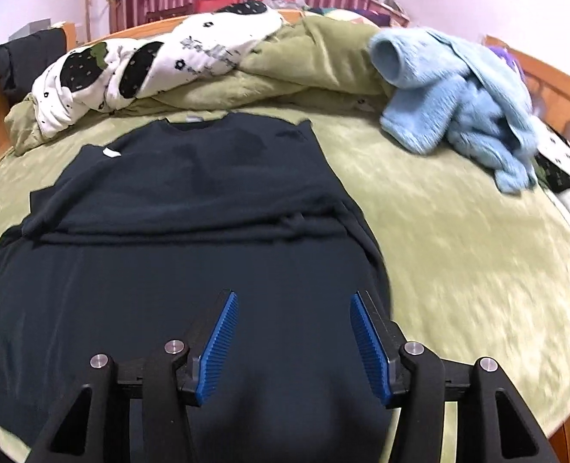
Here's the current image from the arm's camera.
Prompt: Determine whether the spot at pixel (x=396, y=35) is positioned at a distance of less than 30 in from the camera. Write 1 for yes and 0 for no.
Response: 1

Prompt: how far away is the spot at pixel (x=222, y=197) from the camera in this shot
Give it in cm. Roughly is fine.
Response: 31 cm.

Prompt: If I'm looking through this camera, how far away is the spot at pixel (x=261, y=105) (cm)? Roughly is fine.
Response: 59 cm.

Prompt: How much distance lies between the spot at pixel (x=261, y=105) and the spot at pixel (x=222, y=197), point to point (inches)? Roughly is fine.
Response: 15 in.

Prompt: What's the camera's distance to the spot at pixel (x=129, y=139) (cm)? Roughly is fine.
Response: 46 cm.

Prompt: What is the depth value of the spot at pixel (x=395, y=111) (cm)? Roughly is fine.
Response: 48 cm.

